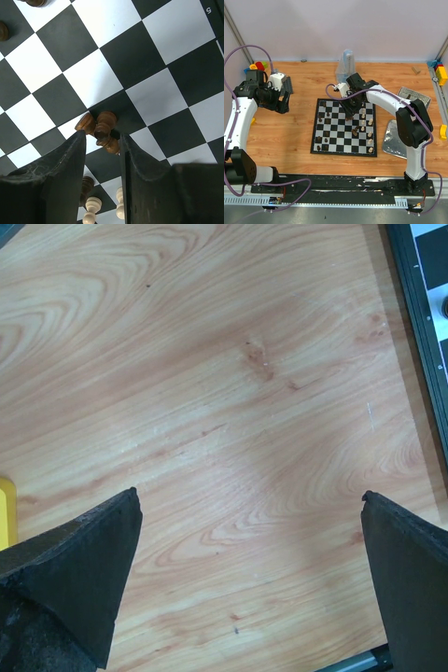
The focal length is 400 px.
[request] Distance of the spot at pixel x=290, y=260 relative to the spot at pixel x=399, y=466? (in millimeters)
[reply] roughly 179 mm
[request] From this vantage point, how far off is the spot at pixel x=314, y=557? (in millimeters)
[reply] roughly 341 mm
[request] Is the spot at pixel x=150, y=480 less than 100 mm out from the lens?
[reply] no
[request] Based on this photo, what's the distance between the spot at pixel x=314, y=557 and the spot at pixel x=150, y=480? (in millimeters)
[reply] roughly 152 mm
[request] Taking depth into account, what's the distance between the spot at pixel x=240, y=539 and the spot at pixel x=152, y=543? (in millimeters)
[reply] roughly 73 mm
